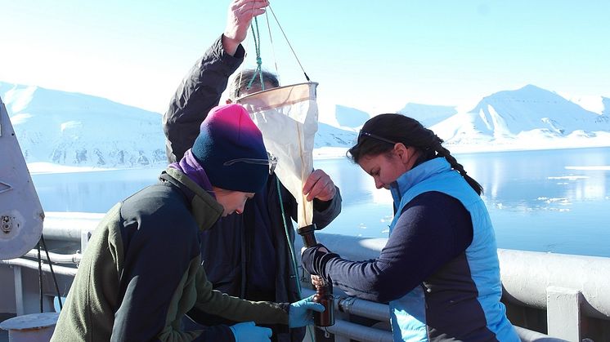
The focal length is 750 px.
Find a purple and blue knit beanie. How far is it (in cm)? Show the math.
Location: (231, 150)
Edge pixels: (214, 107), (249, 192)
Size in pixels = √((249 - 214)² + (192 - 107)²) = 92 px
Real size ≈ 23.9 cm
Distance = focal length × real size / size in pixels = 750 × 23.9 / 92 = 194.8 cm
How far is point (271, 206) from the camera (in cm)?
254.5
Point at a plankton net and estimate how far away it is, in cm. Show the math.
Location: (288, 135)
Edge pixels: (278, 88), (306, 225)
Size in pixels = √((306 - 278)² + (225 - 88)²) = 140 px
Real size ≈ 43.3 cm
Distance = focal length × real size / size in pixels = 750 × 43.3 / 140 = 232.0 cm
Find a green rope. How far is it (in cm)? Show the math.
Location: (289, 239)
Edge pixels: (275, 175), (300, 296)
Size in pixels = √((300 - 275)² + (296 - 175)²) = 124 px
Real size ≈ 41.2 cm
Distance = focal length × real size / size in pixels = 750 × 41.2 / 124 = 249.2 cm
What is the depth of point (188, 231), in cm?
179.8
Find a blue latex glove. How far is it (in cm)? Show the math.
Location: (302, 313)
Edge pixels: (288, 323), (318, 303)
Size in pixels = √((318 - 288)² + (323 - 303)²) = 36 px
Real size ≈ 11.3 cm
Distance = focal length × real size / size in pixels = 750 × 11.3 / 36 = 235.4 cm
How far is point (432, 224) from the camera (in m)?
1.963
